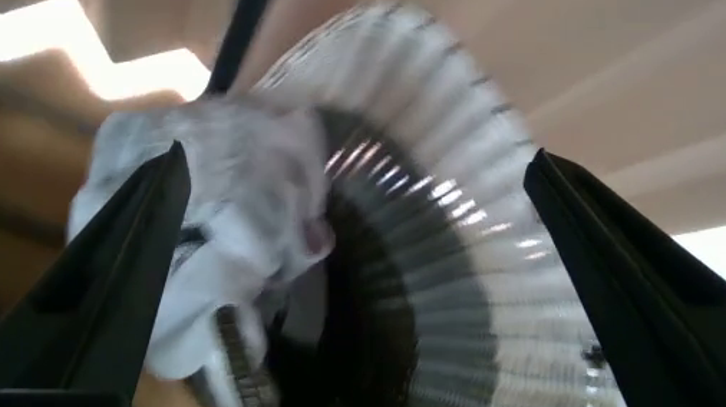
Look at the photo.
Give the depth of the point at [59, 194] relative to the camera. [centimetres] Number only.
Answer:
59.8
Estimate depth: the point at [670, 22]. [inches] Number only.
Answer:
18.9
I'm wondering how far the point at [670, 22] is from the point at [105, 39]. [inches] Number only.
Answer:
28.2
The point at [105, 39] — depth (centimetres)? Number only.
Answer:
64.5
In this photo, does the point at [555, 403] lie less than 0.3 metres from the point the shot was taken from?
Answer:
No.
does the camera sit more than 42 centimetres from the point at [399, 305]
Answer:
Yes.
